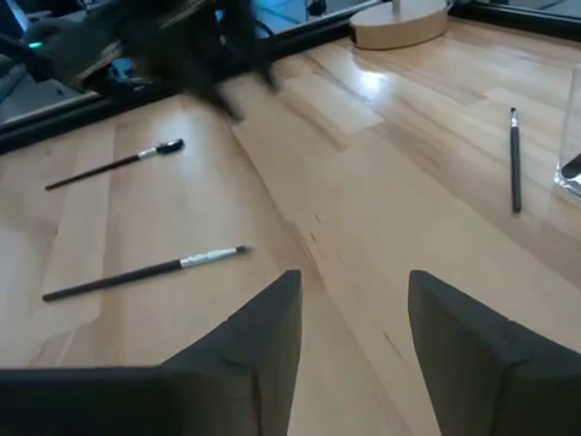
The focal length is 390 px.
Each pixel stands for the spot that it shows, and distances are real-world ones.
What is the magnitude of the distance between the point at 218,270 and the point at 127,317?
0.06m

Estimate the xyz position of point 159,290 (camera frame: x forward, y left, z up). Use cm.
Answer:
(27.3, 8.8, -4.9)

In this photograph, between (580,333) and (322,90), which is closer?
(580,333)

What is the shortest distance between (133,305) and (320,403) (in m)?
0.15

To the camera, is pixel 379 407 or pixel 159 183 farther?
pixel 159 183

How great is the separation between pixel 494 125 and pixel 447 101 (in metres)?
0.07

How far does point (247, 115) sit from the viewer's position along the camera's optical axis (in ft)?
1.55

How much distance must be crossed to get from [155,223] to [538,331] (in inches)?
11.21

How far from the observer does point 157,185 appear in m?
0.39

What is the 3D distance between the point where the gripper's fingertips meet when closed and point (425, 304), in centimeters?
2.3

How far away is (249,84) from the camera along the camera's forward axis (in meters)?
0.56

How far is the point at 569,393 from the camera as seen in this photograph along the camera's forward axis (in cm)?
4.5

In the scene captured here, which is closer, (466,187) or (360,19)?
(466,187)

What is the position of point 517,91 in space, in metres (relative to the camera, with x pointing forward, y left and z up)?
(0.361, -0.219, 0.122)

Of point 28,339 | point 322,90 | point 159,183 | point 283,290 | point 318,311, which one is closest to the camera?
point 283,290

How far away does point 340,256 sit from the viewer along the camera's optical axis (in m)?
0.25

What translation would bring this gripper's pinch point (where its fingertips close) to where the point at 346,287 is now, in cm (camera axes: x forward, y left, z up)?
(12.3, -1.4, -2.2)

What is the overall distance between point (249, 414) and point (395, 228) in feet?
0.72

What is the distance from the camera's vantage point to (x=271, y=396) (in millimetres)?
67

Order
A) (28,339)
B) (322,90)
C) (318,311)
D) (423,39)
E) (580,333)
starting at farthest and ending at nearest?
(423,39)
(322,90)
(28,339)
(318,311)
(580,333)

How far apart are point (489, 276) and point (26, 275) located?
341mm

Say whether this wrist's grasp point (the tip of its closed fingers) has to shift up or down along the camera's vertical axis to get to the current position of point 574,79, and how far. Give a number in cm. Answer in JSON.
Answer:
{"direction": "up", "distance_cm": 9.7}

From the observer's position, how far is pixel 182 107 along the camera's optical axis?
0.55 meters

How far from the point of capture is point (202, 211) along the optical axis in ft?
1.10

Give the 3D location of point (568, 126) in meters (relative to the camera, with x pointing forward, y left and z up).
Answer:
(0.224, -0.169, 0.056)

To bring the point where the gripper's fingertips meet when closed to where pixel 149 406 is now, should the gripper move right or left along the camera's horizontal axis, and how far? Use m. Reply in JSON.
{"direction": "left", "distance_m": 0.032}

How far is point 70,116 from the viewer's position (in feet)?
1.90
